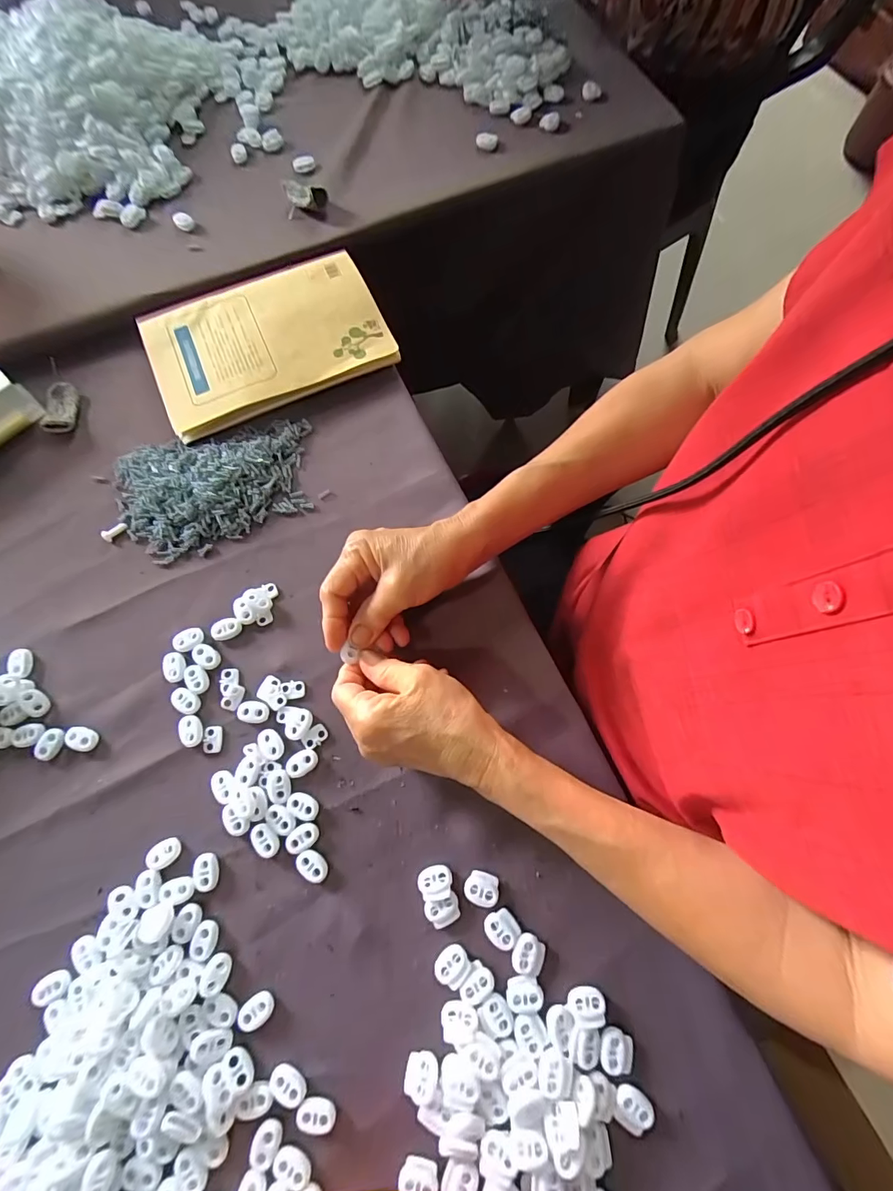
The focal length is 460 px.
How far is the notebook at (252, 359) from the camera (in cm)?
41.4
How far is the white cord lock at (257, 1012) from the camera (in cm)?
28.1
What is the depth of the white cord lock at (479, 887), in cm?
29.9
